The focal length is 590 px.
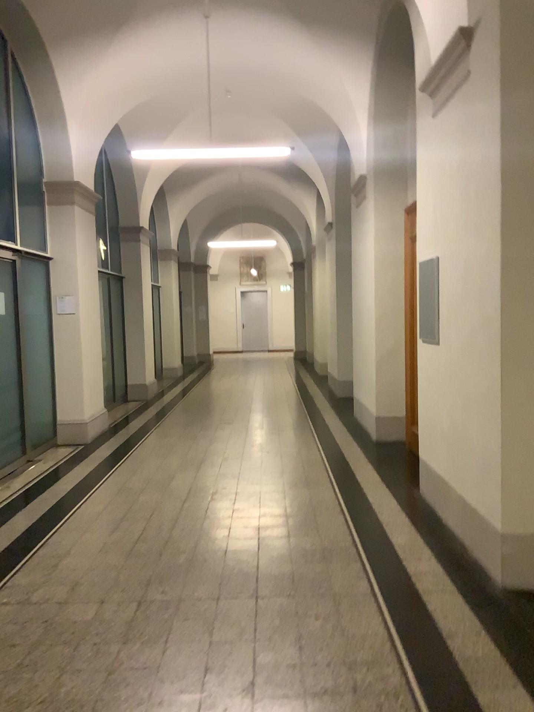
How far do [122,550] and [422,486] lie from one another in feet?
7.86

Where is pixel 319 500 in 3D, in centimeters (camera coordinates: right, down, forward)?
(41, 117, 452)

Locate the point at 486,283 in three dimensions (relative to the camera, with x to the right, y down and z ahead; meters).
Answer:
(1.17, -0.34, 3.12)

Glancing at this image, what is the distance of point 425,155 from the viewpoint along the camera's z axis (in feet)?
14.2

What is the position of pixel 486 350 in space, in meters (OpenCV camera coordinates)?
(1.18, 0.01, 3.15)

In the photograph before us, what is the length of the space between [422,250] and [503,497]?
2.01 m

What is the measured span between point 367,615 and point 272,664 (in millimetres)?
594

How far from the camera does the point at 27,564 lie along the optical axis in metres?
3.51

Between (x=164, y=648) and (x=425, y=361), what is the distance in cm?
285

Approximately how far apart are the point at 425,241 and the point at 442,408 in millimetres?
1223

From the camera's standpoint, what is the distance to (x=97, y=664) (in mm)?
2504

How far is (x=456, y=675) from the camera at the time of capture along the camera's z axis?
2369 mm

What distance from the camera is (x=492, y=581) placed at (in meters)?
3.11

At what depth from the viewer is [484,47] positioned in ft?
10.3

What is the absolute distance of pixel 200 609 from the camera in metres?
2.94

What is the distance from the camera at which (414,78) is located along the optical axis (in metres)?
4.52

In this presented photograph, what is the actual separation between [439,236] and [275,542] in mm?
2285

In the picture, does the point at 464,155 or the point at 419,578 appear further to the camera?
the point at 464,155

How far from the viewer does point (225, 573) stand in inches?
131
